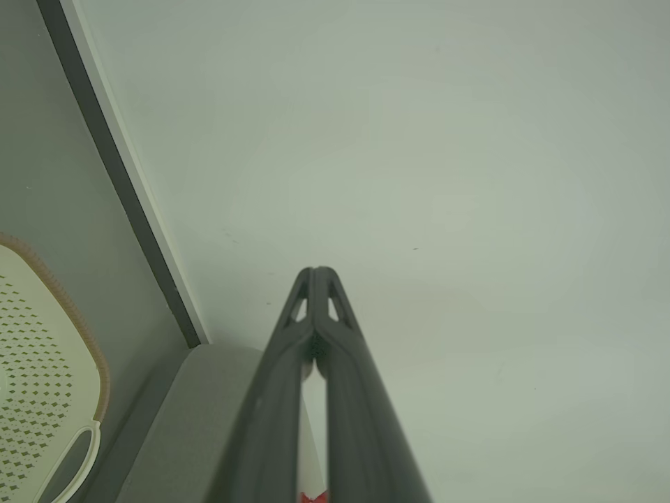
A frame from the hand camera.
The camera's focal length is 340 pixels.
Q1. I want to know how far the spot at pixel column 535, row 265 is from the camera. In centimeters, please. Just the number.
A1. 70.7

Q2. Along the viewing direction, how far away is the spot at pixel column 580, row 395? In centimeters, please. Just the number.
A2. 87.6

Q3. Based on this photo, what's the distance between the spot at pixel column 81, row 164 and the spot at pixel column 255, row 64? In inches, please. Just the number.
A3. 14.4

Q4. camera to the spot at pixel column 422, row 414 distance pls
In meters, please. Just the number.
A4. 0.977

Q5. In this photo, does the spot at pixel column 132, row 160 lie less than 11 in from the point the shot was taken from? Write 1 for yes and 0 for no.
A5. 0

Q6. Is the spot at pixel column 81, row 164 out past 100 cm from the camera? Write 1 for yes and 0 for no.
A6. 0

